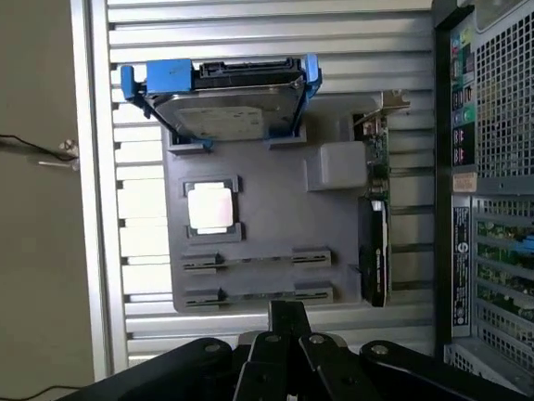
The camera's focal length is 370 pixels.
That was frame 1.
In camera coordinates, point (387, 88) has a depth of 381 millimeters.
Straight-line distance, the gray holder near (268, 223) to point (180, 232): 88 millimeters.
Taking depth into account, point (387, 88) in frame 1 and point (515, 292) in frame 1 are 222 millimeters apart.
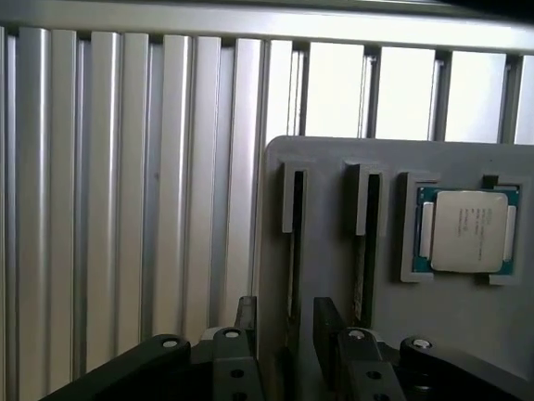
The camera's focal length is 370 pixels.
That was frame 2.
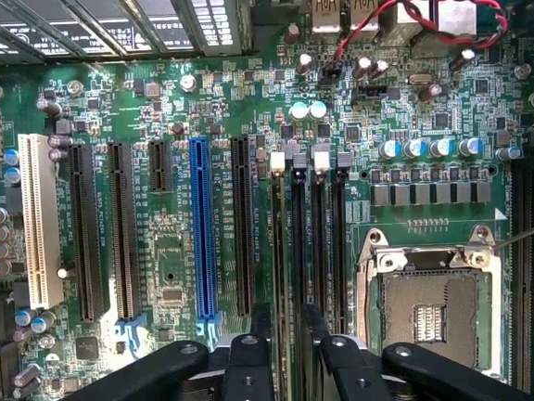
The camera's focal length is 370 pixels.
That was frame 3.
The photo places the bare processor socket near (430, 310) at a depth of 192 millimeters.
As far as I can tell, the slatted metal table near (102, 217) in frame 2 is 208 millimeters from the camera.
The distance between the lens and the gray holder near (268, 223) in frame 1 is 369 millimeters.
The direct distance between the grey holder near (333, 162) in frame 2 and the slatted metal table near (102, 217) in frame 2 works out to 135 millimeters.
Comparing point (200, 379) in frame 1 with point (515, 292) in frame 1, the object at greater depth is point (515, 292) in frame 1.
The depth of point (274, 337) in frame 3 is 190 millimeters.
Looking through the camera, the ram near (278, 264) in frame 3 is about 190 millimeters away.
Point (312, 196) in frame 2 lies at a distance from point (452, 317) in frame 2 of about 106 millimeters.
